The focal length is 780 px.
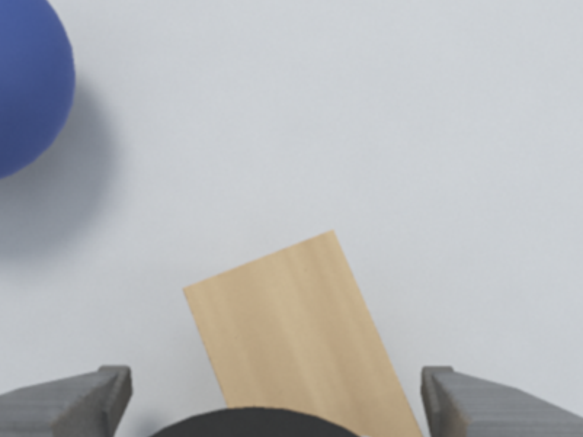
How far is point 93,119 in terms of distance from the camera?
0.22 metres

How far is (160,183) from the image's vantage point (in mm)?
215

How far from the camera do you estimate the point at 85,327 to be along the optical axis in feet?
0.67

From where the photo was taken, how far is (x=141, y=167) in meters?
0.22

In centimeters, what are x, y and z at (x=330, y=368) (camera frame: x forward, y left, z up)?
(16.0, -0.8, -3.1)

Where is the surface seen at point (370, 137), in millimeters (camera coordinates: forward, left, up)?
(219, -22, 23)

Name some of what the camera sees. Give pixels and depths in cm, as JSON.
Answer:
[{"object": "block", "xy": [306, 346], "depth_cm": 16.1}]

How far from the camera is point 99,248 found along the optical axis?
0.689ft

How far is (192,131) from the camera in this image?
22.0 cm

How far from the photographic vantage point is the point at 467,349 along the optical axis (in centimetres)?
20.2

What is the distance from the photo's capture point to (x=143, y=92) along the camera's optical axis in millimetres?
223
